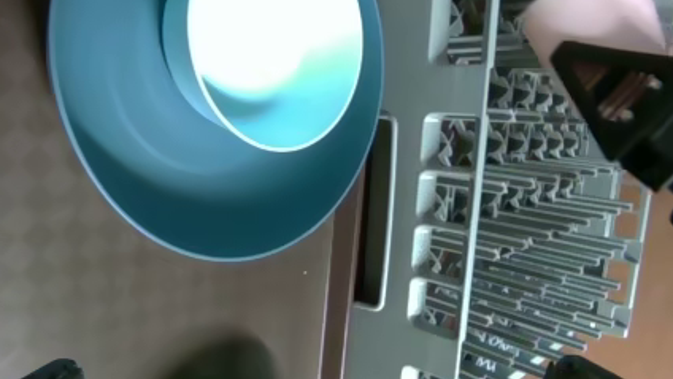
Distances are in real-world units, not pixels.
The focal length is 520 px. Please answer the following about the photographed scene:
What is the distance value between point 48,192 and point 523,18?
1.007ft

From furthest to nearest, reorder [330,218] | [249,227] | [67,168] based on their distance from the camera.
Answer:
[330,218] → [249,227] → [67,168]

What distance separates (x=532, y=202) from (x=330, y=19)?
0.396 m

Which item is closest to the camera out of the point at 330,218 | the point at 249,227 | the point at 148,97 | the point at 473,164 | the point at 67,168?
the point at 67,168

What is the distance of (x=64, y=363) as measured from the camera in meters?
0.087

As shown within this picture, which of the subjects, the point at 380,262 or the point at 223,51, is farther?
the point at 380,262

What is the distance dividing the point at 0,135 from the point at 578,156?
62.6cm

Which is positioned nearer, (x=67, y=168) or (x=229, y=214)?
(x=67, y=168)

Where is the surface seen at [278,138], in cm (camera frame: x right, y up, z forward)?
(-3.2, 2.8, 28.3)

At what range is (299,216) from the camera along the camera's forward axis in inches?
12.09

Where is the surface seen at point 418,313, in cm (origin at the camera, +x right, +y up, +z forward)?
(6.0, -9.3, 38.6)

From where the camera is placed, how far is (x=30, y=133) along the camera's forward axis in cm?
23.2

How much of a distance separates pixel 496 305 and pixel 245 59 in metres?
0.363

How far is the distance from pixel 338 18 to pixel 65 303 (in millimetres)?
218

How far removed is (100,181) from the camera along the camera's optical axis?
212 mm

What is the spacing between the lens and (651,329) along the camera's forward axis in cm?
81.8

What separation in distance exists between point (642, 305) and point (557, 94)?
439 millimetres

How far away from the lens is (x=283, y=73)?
1.046 ft

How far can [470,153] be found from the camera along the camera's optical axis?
1.154ft

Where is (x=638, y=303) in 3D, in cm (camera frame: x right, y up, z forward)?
(47.7, -18.1, 82.8)

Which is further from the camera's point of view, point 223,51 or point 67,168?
point 223,51

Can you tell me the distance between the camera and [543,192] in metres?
0.625

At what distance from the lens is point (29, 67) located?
228 mm
